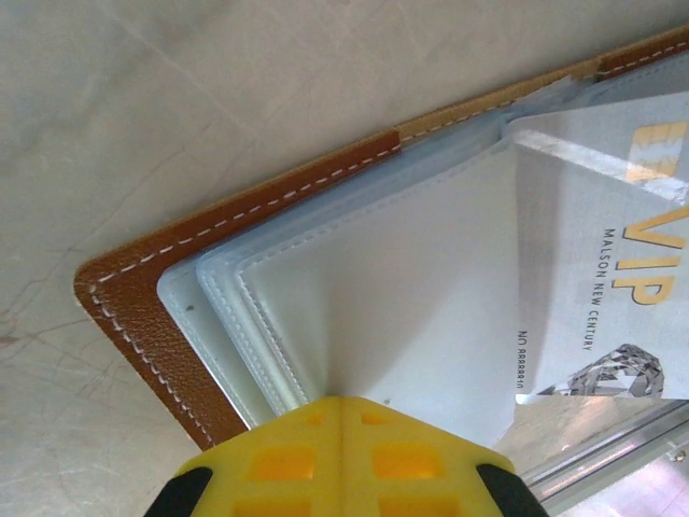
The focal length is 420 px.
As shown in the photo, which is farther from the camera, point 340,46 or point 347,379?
point 347,379

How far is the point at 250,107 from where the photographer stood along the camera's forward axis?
64 mm

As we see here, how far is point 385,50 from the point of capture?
68 mm

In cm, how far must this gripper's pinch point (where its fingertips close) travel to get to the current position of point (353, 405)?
1.1

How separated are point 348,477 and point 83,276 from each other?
5.1 cm

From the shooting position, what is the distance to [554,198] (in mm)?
87

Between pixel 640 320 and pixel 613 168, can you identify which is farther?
pixel 640 320

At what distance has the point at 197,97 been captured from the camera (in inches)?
2.38

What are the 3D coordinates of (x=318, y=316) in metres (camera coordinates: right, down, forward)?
(-0.004, 0.010, 0.079)

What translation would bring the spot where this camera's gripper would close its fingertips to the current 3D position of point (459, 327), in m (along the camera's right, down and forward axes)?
(0.026, -0.020, 0.002)

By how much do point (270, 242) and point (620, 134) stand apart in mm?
68

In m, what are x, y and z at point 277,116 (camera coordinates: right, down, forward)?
(-0.010, -0.023, 0.066)

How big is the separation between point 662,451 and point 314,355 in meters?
0.318

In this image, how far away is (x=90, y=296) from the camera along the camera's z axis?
0.226ft

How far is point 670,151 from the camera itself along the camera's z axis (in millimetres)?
80

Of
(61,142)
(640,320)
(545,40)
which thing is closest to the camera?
(61,142)

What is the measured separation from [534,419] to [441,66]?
0.152 meters

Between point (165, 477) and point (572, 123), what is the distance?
117mm

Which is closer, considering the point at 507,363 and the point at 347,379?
the point at 347,379

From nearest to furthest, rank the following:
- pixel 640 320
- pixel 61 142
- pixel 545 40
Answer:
pixel 61 142 < pixel 545 40 < pixel 640 320

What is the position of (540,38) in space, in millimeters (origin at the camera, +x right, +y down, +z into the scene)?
(38, -41, 78)

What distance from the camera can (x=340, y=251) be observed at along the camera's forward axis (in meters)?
0.074

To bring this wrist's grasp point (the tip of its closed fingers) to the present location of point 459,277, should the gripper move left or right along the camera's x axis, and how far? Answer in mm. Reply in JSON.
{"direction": "right", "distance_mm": 24}

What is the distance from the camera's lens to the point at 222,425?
0.093 meters

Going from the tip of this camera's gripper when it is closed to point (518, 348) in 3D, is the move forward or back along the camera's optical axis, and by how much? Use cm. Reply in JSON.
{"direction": "forward", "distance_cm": 1.7}

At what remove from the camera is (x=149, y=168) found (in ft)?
0.206

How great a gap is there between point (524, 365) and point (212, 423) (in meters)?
0.082
